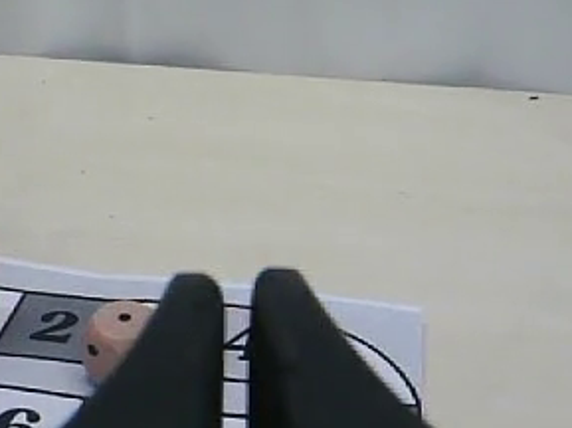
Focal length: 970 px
> Depth of the point at (396, 149) from the viewer?
The distance from the camera to the point at (396, 149) is 63.8cm.
> Which of the point at (513, 411) and the point at (549, 86) is the camera farther from?
Depth comparison of the point at (513, 411) and the point at (549, 86): the farther is the point at (549, 86).
> The point at (454, 308) vs the point at (272, 80): is the first one farther from the camera? True or false?
false
> Can you tell how far the point at (424, 8) is from the camera?
In camera coordinates, the point at (424, 8) has a depth of 70.5cm.
> Would you say the point at (208, 26) sits under 29cm away from the camera? True or false?
false
> Distance, the point at (272, 80) to the point at (424, 8)?
A straight line from the point at (272, 80) to the point at (424, 8) would be 12.2cm long.
